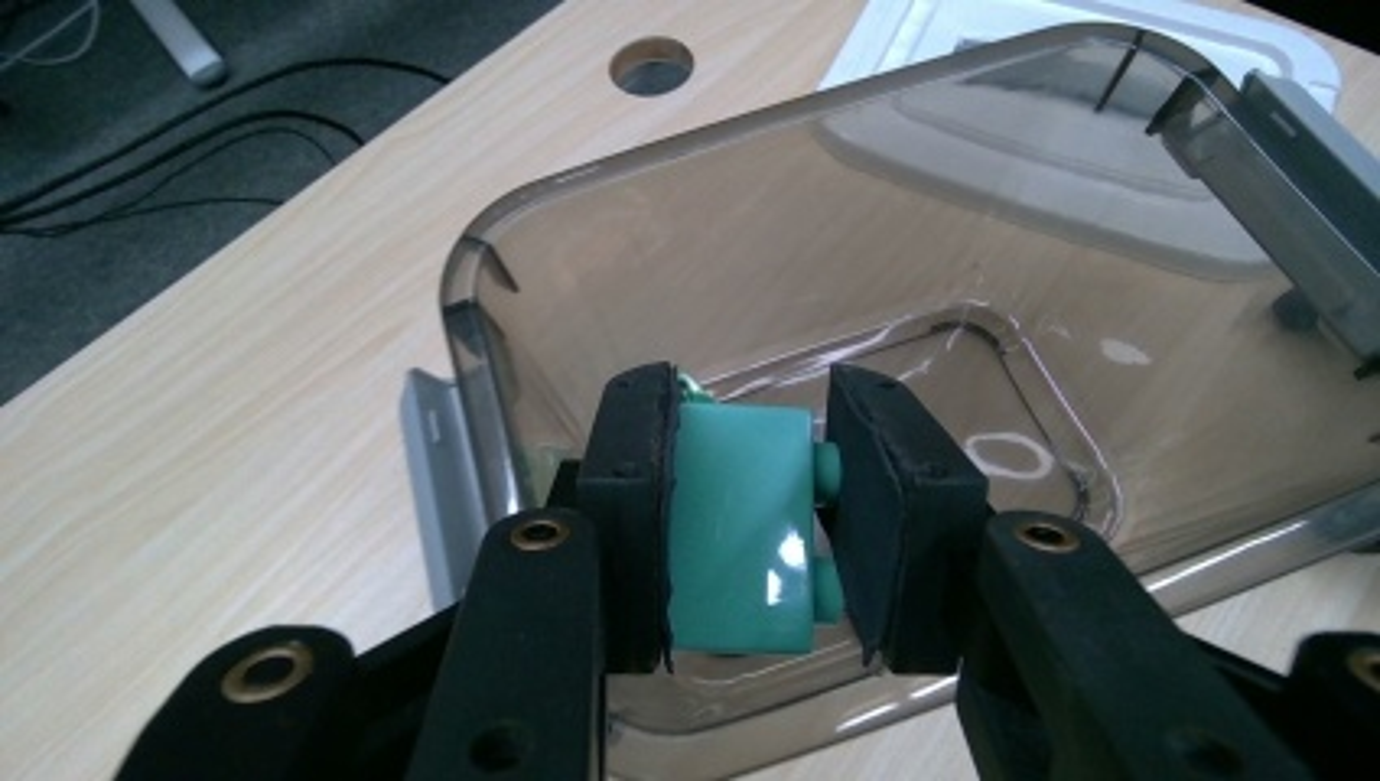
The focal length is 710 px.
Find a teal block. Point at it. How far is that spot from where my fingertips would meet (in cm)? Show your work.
Where the fingertips would meet: pixel (749, 437), depth ≈ 11.4 cm
Teal block: pixel (740, 541), depth ≈ 9.4 cm
Forward = object depth − fingertip depth = 9.4 − 11.4 = -2.0 cm
Right of the fingertips ≈ -0.3 cm
Down from the fingertips ≈ 1.3 cm
Total distance = √(forward² + right² + down²) = √((-2.0)² + (-0.3)² + 1.3²) = 2.4 cm
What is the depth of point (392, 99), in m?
1.316
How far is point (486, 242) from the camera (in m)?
0.201
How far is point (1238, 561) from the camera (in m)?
0.149
